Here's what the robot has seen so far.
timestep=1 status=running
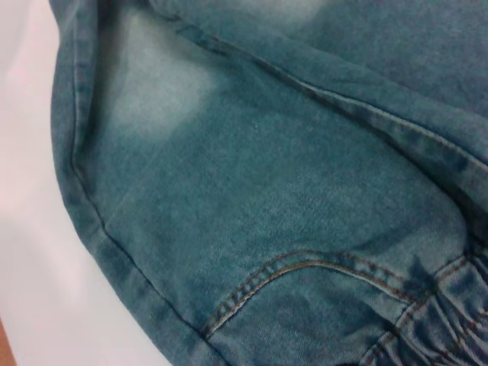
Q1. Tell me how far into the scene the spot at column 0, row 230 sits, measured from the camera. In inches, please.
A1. 14.3

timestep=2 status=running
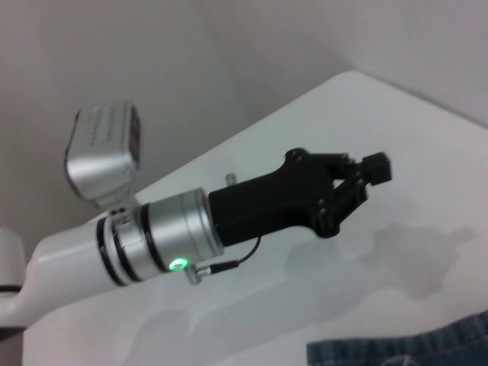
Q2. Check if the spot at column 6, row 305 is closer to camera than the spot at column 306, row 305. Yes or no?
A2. Yes

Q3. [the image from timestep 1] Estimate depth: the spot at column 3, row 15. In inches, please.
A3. 20.6

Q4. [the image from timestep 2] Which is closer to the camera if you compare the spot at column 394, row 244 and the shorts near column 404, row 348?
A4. shorts near column 404, row 348

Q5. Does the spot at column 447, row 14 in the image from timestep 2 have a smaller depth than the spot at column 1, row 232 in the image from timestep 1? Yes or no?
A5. No

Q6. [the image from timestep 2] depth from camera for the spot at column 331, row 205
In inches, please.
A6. 13.9

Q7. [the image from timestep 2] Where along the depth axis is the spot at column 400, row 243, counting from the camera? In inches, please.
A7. 17.3

